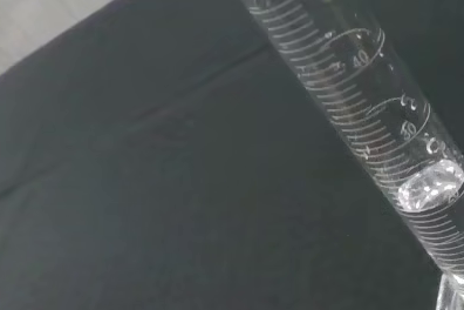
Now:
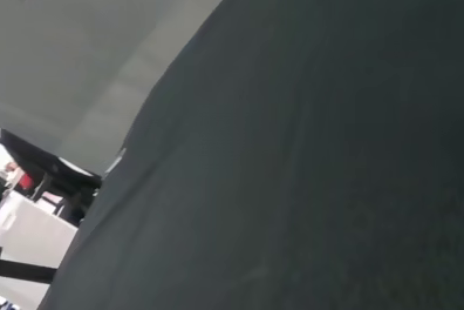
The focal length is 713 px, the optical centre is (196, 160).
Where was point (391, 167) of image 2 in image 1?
[302, 302]
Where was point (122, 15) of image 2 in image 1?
out of view
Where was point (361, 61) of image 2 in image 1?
[262, 184]
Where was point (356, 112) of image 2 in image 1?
[262, 233]
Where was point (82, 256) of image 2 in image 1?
out of view
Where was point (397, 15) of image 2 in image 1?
[296, 155]
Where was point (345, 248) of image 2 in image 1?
out of view
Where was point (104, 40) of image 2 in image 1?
out of view
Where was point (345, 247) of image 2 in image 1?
out of view
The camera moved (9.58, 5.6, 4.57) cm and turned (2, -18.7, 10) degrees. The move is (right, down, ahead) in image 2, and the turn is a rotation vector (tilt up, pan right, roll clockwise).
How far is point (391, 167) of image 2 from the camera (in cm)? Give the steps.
Match in image 1: (302, 302)
Lens distortion: small
Without the rotation = (302, 302) rotated by (-2, 18.7, -10) degrees = (592, 301)
Disparity in x = 592 - 391 = 201 px
Pixels from centre = 592 - 196 = 396 px
Depth = (focal length * move right - pixels from centre * move ahead) / disparity = (713 * 9.58 - 396 * 4.57) / 201 = (6830.54 - 1809.72) / 201 = 5020.82 / 201 = 25.0 cm
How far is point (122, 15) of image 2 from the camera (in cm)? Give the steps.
Match in image 1: out of view, so can't triangulate
Estimated depth: about 189.7 cm
